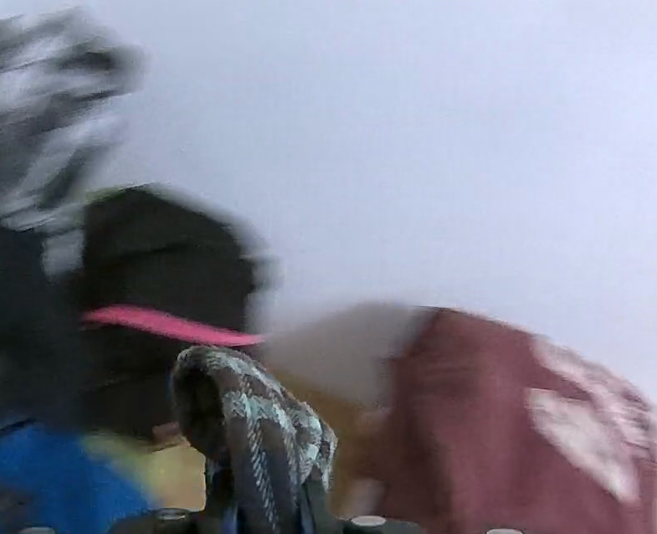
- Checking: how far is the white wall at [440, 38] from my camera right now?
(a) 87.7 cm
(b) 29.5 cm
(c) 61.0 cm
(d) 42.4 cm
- (c)
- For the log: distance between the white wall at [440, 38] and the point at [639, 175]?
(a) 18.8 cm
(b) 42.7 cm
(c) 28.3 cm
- (c)
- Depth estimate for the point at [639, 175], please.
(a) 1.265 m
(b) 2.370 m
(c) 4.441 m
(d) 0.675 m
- (d)
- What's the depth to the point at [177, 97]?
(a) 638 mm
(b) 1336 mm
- (a)
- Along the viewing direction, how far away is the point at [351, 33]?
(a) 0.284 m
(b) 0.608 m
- (b)
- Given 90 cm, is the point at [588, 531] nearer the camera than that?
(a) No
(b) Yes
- (b)
